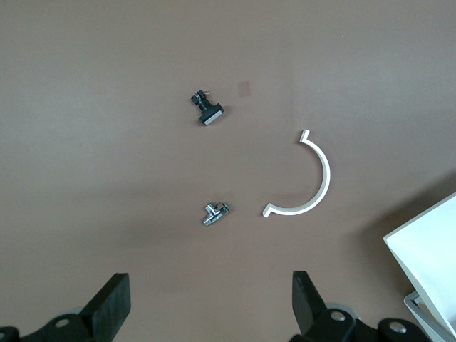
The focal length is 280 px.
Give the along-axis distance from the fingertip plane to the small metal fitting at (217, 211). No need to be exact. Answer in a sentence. Moving straight along its axis, the tool tip reaches the level of the small metal fitting at (217, 211) after 40 centimeters.
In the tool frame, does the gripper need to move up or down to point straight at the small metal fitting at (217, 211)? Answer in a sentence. In the end effector's frame, the vertical direction toward the small metal fitting at (217, 211) is down.
